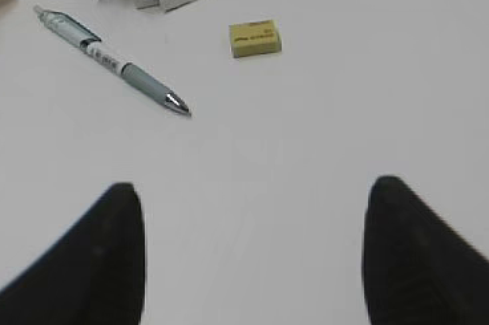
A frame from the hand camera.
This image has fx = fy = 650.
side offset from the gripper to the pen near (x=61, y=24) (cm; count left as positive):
+12.9
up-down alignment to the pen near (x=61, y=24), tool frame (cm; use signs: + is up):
-7.1
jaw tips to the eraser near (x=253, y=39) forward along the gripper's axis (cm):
31.5
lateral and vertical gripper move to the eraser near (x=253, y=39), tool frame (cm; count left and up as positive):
-0.4, -7.5
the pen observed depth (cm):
45.4
